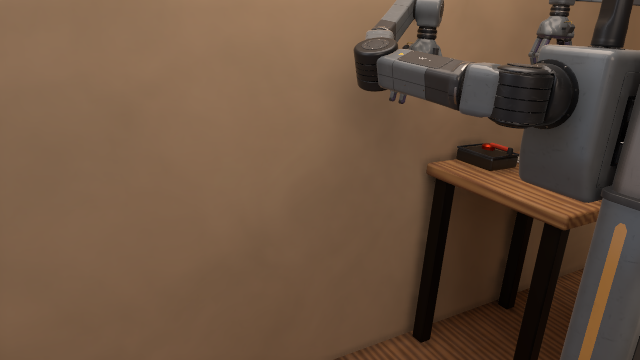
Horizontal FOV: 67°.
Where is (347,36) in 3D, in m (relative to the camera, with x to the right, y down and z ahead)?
(0.088, -0.457, 1.548)

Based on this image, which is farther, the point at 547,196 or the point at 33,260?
the point at 547,196

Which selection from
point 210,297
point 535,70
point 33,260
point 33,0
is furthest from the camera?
point 210,297

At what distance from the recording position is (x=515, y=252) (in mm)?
2330

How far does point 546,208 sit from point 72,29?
4.603 ft

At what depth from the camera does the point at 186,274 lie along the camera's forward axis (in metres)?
1.50

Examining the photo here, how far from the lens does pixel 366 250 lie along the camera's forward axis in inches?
74.19

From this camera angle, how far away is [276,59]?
144.1cm

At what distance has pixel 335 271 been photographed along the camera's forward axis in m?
1.83

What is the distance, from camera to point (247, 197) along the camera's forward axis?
5.019 feet

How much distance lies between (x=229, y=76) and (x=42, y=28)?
1.531ft

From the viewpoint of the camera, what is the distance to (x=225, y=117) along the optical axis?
141.0 centimetres

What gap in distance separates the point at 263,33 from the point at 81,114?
21.10 inches

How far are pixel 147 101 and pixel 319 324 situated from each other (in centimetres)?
106.5

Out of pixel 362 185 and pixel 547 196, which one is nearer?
pixel 547 196

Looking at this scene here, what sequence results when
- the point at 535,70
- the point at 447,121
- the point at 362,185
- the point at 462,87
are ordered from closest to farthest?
the point at 535,70, the point at 462,87, the point at 362,185, the point at 447,121

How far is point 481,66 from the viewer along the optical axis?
0.93m

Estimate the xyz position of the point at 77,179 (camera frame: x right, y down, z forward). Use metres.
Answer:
(-0.622, -0.001, 1.246)

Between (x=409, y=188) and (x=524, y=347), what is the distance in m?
0.69

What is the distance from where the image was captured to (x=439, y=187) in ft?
6.27

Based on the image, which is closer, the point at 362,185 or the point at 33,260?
the point at 33,260

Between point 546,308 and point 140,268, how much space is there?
129.3 cm

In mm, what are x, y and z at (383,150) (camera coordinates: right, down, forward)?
(232, -108, 1776)
